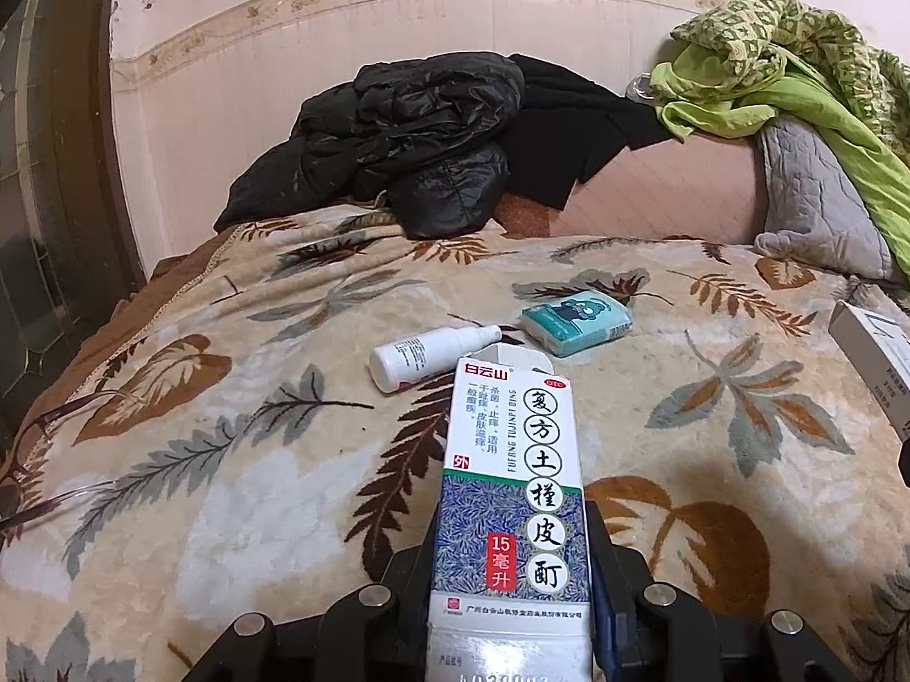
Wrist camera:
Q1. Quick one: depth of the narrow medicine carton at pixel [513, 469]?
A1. 10.0 cm.

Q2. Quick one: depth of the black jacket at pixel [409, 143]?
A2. 49.8 cm.

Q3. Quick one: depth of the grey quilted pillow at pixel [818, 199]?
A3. 48.9 cm.

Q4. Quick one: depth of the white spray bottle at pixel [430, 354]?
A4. 26.6 cm.

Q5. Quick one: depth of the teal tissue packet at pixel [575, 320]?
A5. 30.8 cm.

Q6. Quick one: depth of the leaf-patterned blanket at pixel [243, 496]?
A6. 18.5 cm.

